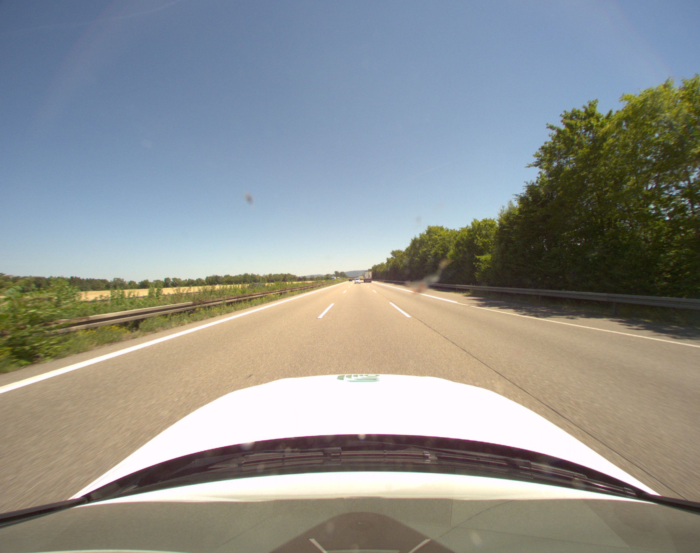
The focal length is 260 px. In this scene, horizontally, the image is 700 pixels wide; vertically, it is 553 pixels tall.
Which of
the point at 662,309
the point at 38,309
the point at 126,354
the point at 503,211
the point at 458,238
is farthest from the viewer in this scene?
the point at 458,238

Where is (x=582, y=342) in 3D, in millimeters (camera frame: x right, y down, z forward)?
(5057, 1477, 5831)

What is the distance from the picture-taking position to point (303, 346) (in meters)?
5.89

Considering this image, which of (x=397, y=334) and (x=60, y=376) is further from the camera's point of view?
(x=397, y=334)

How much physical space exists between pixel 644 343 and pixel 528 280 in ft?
37.9

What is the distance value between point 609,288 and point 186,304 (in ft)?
58.0

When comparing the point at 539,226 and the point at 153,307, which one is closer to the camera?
the point at 153,307

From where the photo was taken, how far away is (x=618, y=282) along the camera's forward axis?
1135 cm

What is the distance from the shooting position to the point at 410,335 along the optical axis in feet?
22.1

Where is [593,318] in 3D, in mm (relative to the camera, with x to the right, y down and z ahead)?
(8167, 1480, 8965)

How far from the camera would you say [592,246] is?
40.9 feet

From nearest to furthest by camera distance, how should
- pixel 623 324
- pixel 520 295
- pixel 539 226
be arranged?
pixel 623 324
pixel 539 226
pixel 520 295

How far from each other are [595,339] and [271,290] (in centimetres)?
1860

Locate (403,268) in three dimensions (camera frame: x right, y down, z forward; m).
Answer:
(11.79, -1.49, 63.80)

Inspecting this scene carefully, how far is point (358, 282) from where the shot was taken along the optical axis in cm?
7535

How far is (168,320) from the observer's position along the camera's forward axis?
29.9 feet

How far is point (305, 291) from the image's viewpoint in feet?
105

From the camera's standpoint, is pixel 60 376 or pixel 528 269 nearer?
pixel 60 376

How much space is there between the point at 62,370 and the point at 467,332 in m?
8.55

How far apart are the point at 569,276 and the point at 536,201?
5339 millimetres

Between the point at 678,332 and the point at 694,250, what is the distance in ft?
16.8

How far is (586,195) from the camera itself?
37.5 feet

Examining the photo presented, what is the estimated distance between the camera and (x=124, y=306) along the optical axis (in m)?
7.98
